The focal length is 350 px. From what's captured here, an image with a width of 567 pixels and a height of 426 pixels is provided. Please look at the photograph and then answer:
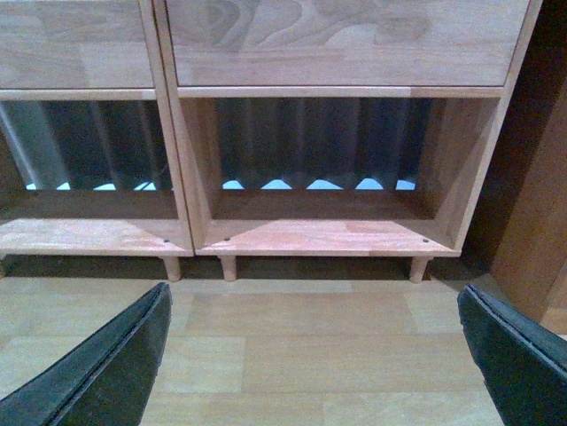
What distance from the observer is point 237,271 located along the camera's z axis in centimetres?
89.2

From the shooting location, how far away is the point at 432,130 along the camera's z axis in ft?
2.804

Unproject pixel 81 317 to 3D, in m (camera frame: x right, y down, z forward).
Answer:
(-0.439, 0.218, 0.761)

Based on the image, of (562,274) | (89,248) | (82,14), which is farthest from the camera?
(89,248)

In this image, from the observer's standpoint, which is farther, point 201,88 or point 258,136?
point 258,136

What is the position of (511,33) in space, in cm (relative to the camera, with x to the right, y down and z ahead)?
(35.0, -28.2, 53.5)

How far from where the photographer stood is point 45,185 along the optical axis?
3.182ft

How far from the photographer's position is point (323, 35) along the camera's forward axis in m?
0.536

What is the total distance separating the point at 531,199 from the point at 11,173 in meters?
1.244

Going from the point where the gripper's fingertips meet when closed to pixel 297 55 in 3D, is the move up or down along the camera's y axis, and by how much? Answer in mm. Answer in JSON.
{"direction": "up", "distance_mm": 278}

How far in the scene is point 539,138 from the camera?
657 mm

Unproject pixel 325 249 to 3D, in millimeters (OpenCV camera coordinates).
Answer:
(96, 75, 808)

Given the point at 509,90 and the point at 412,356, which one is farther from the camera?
the point at 412,356

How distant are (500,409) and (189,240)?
0.754 m

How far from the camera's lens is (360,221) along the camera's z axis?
886 millimetres

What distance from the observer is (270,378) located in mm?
660

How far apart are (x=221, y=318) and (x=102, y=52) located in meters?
0.554

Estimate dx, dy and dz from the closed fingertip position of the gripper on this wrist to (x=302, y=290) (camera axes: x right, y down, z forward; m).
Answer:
(0.038, 0.152, 0.739)

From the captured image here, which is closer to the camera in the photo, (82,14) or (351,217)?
(82,14)

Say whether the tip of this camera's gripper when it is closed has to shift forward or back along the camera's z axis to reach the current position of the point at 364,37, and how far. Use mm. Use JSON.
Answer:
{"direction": "forward", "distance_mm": 436}

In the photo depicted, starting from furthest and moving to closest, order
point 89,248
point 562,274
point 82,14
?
point 89,248 → point 562,274 → point 82,14

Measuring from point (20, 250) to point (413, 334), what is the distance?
904 mm

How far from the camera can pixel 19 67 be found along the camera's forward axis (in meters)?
0.572

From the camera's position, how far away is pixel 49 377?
6.6cm

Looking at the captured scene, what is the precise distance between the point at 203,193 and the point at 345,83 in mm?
403

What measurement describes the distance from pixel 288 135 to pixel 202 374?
0.596 metres

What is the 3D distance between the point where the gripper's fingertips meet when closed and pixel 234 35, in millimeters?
546
